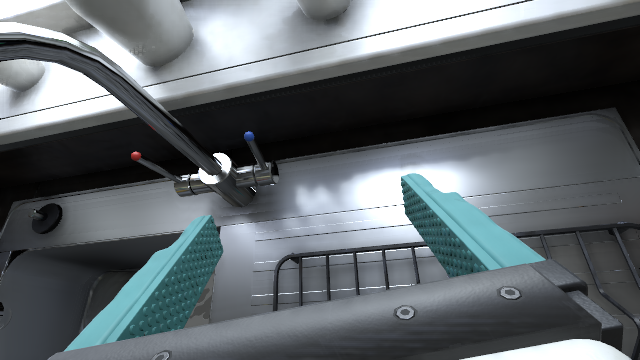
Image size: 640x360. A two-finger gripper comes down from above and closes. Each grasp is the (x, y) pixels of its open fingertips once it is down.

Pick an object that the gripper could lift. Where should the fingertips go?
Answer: [[32, 238], [58, 198]]

